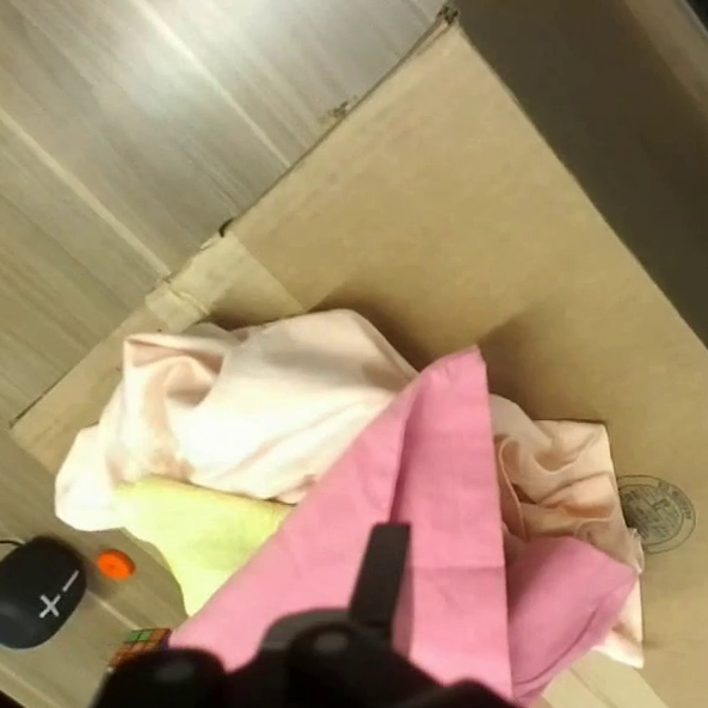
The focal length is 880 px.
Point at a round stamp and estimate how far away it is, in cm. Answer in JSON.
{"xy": [659, 515], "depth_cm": 42.7}
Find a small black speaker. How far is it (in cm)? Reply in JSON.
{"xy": [30, 592], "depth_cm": 94.8}
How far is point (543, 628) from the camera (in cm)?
35.3
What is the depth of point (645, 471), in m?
0.413
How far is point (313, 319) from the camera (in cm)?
37.1
